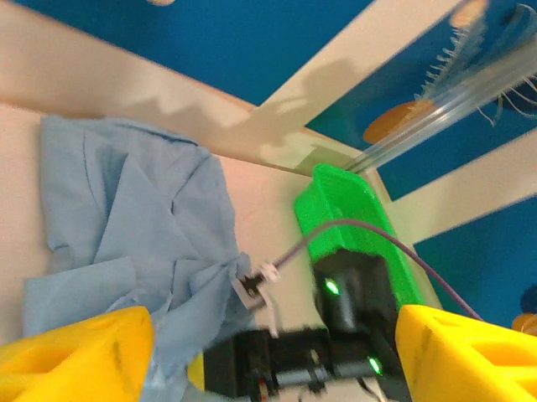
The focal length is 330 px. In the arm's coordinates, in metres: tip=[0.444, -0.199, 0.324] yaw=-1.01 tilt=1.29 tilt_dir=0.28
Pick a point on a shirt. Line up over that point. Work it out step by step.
Shirt: at (126, 218)
Spot straight below the gripper: below the image
Gap right in the image ≈ 0.019 m
Gap up in the image ≈ 0.205 m
Image right, in the arm's axes = (cos(yaw), sin(yaw)) = (cos(-1.01), sin(-1.01)) = (0.532, -0.847)
Image up, in the arm's axes = (-sin(yaw), cos(yaw)) = (0.847, 0.532)
Move = gap right × image right + gap up × image up = 0.019 × (0.532, -0.847) + 0.205 × (0.847, 0.532) = (0.184, 0.093) m
New position = tip + move = (0.444, -0.199) + (0.184, 0.093) = (0.628, -0.106) m
Distance to move = √(0.184² + 0.093²) = 0.206 m
Lined up before moving (within 0.02 m)? 0.206 ≥ 0.02, so no
